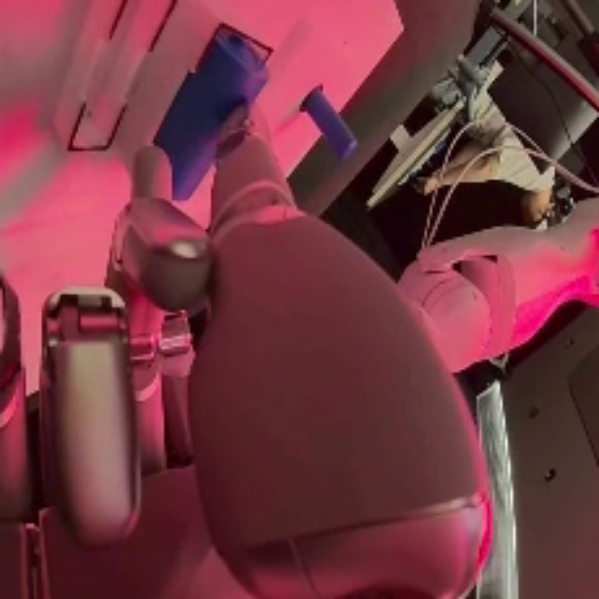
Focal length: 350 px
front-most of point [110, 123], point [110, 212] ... point [110, 123]
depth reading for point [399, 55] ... 32.6 cm
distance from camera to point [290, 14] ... 14.9 cm
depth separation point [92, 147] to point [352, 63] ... 14.7 cm
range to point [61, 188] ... 11.7 cm
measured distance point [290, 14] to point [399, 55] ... 22.6 cm
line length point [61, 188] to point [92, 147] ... 2.9 cm
